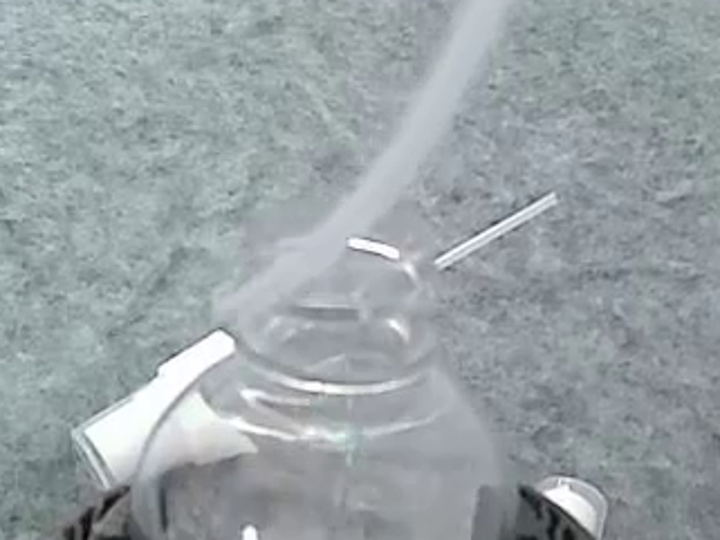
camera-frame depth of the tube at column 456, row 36 Roughly 40.3 cm from the viewpoint.
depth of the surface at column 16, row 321 Roughly 29.1 cm from the viewpoint.
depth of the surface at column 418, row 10 Roughly 40.5 cm from the viewpoint.
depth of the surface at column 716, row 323 Roughly 35.2 cm from the viewpoint.
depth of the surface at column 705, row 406 Roughly 33.0 cm from the viewpoint.
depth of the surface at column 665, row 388 Roughly 33.2 cm from the viewpoint.
